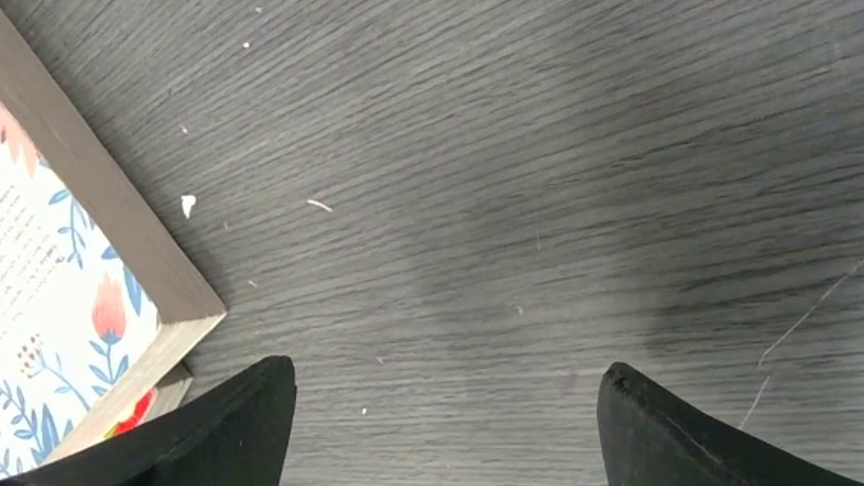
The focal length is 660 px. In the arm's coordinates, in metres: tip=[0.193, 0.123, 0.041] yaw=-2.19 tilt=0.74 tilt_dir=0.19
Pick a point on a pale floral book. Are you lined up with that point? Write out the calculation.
Pale floral book: at (31, 289)
Spot straight below the gripper: (510, 323)
Gap right in the picture ≈ -0.173 m
Gap up in the picture ≈ -0.014 m, ignoring height (the point only appears above the landing spot because of the viewpoint)
Picture right, in the arm's axes = (cos(yaw), sin(yaw)) = (cos(-2.19), sin(-2.19)) = (-0.580, -0.814)
Picture up, in the arm's axes = (-sin(yaw), cos(yaw)) = (0.814, -0.580)
Move = gap right · picture right + gap up · picture up = -0.173 · (-0.580, -0.814) + (-0.014) · (0.814, -0.580) = (0.089, 0.149) m
New position = tip + move = (0.193, 0.123) + (0.089, 0.149) = (0.282, 0.272) m
Length of the move = √(0.089² + 0.149²) = 0.174 m
Lined up (within 0.02 m)? 0.174 ≥ 0.02, so no
